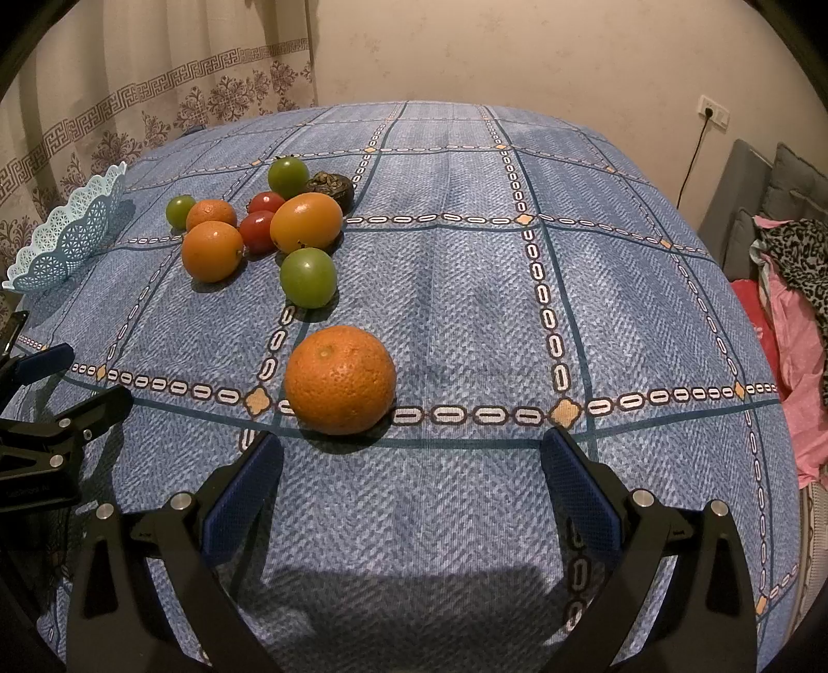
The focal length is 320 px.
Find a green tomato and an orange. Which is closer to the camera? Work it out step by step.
Green tomato: pixel (309, 272), depth ≈ 13.5 cm
Orange: pixel (340, 375), depth ≈ 9.6 cm
Compare the depths: 9.6 < 13.5
Closer: orange
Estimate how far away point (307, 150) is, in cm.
27.9
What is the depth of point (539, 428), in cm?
11.1
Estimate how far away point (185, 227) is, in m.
0.206
